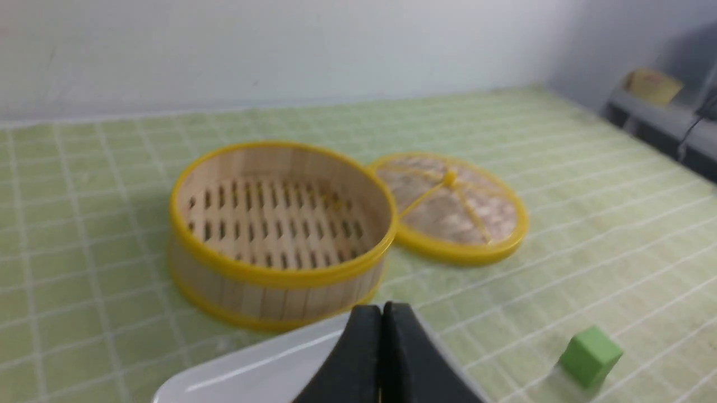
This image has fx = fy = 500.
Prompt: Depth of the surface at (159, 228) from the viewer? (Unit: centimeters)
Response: The surface at (159, 228) sits about 53.9 centimeters away.

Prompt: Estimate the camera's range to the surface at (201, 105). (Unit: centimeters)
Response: That's 77.5 centimeters.

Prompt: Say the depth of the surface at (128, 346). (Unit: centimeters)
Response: Maybe 41.4 centimeters.

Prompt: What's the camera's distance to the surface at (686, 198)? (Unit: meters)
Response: 0.848 meters from the camera.

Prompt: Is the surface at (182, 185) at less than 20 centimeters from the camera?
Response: No.

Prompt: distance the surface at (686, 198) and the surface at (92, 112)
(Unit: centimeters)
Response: Around 92.7 centimeters.

